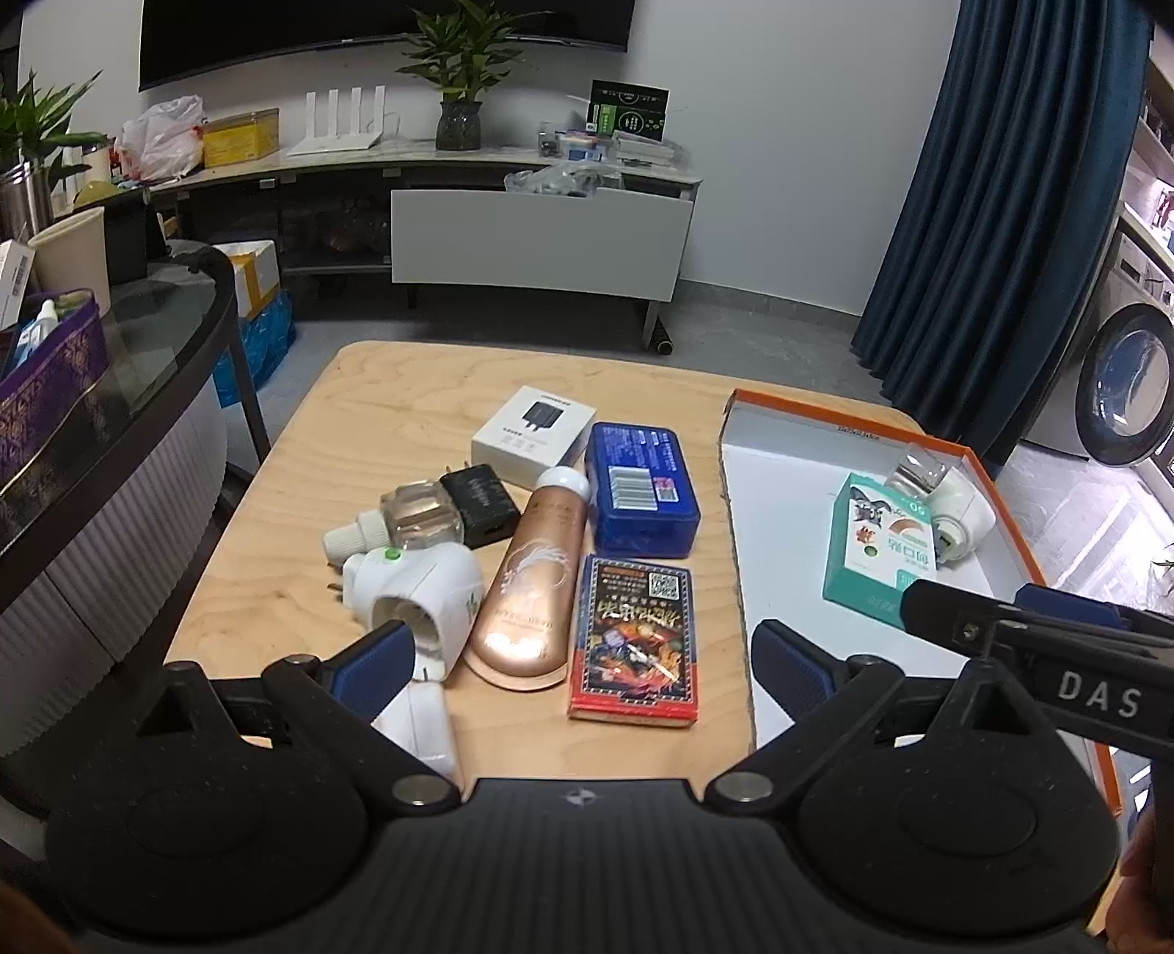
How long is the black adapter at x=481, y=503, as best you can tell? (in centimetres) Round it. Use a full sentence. In real life, the black adapter at x=481, y=503 is about 5 centimetres long.
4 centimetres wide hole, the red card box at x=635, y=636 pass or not Nope
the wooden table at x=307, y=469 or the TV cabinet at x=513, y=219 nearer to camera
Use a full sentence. The wooden table at x=307, y=469 and the TV cabinet at x=513, y=219 differ in depth, and the closer of them is the wooden table.
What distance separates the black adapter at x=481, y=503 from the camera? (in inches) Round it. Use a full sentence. Seen from the camera, the black adapter at x=481, y=503 lies at a depth of 12 inches.
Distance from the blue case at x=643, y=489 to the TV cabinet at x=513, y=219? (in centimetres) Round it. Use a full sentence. The distance from the TV cabinet at x=513, y=219 to the blue case at x=643, y=489 is 87 centimetres.
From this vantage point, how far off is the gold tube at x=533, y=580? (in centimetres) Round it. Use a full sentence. The gold tube at x=533, y=580 lies at roughly 27 centimetres from the camera.
